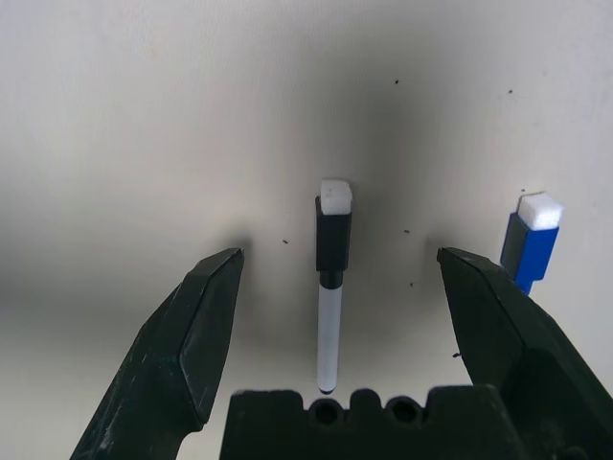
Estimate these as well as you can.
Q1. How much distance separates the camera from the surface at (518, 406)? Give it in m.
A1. 0.081 m from the camera.

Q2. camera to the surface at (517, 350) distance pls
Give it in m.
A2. That's 0.078 m.

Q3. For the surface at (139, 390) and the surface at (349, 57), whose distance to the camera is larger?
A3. Looks like the surface at (349, 57).

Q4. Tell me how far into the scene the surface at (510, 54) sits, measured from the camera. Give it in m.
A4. 0.106 m from the camera.

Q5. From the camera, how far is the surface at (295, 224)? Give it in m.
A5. Maybe 0.137 m.

